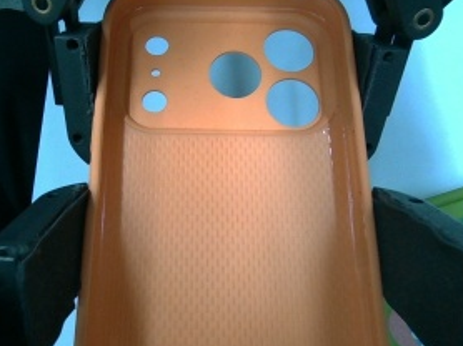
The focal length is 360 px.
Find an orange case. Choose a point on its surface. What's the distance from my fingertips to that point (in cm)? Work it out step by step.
Where the fingertips would meet: pixel (219, 205), depth ~ 11.2 cm
Orange case: pixel (232, 276), depth ~ 8.8 cm
Ahead = object depth - fingertip depth = 8.8 - 11.2 = -2.4 cm
Right of the fingertips ~ 0.1 cm
Down from the fingertips ~ 1.6 cm
Total distance = sqrt(ahead**2 + right**2 + down**2) = sqrt((-2.4)**2 + 0.1**2 + 1.6**2) = 2.9 cm
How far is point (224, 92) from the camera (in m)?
0.199
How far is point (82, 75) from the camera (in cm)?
9.7
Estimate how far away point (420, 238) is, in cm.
6.9
